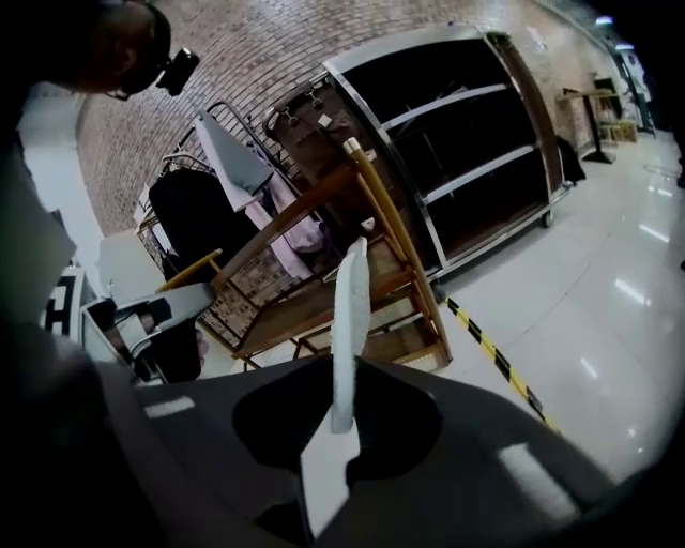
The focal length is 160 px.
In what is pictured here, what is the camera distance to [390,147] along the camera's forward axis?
1.429 ft

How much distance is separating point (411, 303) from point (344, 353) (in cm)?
75.7

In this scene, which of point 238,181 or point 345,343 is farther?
point 238,181

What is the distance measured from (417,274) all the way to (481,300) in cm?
56.4

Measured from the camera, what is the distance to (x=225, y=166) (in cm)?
43.3

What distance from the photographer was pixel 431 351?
16.13 inches

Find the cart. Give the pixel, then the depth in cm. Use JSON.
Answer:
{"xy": [320, 282], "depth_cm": 63.3}

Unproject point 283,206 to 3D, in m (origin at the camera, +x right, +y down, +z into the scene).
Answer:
(-0.251, -0.274, 0.597)

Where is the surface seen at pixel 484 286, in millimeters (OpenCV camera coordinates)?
(673, 60, 641)

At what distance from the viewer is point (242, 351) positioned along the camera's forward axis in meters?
0.453

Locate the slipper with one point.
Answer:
(348,320)

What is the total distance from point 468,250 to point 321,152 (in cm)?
72.8

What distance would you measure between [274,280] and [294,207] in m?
1.038

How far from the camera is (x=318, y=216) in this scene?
658mm

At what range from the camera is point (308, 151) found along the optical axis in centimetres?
45.8

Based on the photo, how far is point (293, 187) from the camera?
2.036 ft

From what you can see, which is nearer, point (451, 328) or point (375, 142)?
point (375, 142)

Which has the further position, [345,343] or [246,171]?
[246,171]

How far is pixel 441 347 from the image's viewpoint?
0.406 m
